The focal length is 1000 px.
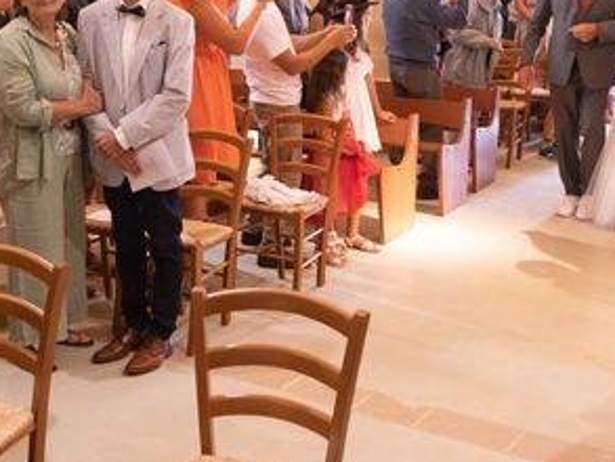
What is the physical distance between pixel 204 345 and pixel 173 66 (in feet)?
6.04

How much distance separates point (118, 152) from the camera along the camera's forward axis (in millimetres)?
4190

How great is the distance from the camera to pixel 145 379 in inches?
171

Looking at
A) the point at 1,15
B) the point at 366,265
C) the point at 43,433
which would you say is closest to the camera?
the point at 43,433

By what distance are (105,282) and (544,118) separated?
240 inches

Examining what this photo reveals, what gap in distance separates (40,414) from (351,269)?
3.28m

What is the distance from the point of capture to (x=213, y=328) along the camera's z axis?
497cm

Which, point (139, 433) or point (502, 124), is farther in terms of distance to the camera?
point (502, 124)

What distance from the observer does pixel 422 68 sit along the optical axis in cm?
722

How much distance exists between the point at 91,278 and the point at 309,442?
222cm

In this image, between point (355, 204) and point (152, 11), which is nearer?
point (152, 11)

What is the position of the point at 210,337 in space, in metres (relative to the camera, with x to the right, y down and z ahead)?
(-0.47, 0.51, 4.84)

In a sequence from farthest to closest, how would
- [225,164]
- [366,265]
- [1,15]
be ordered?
[1,15] > [366,265] > [225,164]

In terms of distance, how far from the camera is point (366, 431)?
395 cm

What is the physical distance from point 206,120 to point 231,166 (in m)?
0.37

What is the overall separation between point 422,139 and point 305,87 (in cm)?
154

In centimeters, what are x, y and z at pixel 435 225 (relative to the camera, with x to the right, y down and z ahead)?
(88, -4, 697)

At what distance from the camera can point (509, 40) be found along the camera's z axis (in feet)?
33.1

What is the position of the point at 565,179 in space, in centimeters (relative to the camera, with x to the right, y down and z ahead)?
(186, -38, 731)

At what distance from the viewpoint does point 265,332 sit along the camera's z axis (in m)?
4.91

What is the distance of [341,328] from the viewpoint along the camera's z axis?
8.20 feet

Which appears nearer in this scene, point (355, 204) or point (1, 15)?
point (355, 204)

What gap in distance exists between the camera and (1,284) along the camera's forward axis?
490 centimetres
